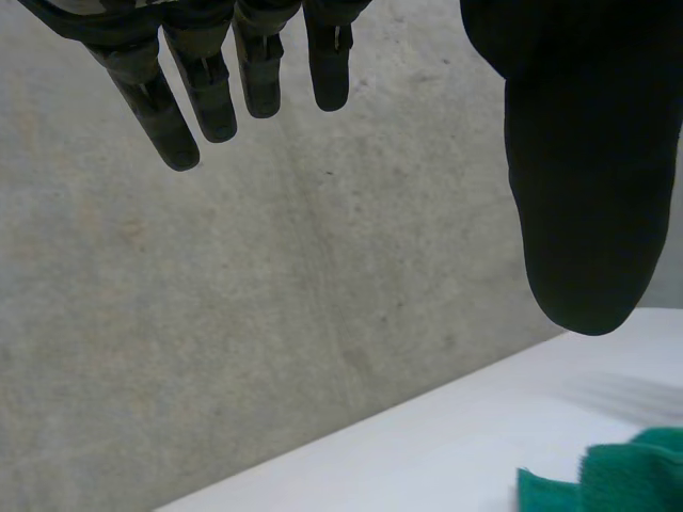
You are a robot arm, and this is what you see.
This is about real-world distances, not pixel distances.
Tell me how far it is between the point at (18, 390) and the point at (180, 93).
around 49.4 centimeters
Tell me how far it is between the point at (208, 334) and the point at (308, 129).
around 38.2 centimeters
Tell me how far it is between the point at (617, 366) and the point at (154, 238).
around 74.1 centimeters
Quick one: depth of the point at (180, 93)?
around 66.2 centimeters
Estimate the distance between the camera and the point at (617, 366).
around 64.3 centimeters
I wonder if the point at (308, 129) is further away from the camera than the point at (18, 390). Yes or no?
yes
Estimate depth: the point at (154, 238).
around 64.0 centimeters
